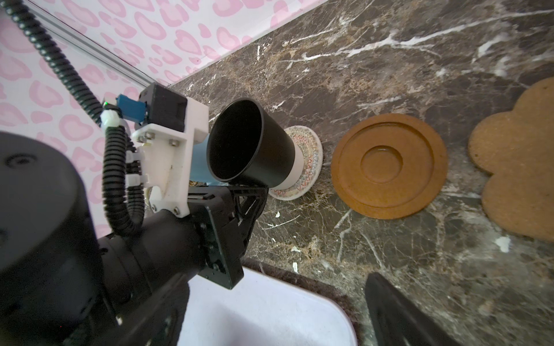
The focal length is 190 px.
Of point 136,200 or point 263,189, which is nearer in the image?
point 136,200

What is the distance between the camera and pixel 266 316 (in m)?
0.25

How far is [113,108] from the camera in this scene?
0.421ft

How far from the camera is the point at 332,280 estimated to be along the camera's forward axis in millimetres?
217

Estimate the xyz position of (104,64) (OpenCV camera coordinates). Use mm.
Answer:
(-548, -326, 624)

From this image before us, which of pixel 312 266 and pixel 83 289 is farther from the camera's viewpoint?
pixel 312 266

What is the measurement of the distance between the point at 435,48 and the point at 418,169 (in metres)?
0.13

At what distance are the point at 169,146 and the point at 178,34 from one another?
19.84 inches

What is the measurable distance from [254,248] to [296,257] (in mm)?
72

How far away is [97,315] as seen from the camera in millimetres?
99

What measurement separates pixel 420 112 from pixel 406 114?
1.3 cm

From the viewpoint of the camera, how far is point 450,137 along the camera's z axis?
0.613 feet

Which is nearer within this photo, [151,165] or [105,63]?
[151,165]

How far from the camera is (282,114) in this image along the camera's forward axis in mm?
326

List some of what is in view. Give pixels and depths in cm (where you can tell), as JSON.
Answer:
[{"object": "tan paw-shaped cork coaster", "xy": [516, 167]}, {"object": "cream woven round coaster", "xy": [310, 156], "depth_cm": 26.5}, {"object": "brown saucer-like disc coaster", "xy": [389, 164], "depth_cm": 20.6}]

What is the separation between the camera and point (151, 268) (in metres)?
0.12

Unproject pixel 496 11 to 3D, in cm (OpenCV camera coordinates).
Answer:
(21.8, -14.9, 19.1)

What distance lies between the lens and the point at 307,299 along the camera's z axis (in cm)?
22.3
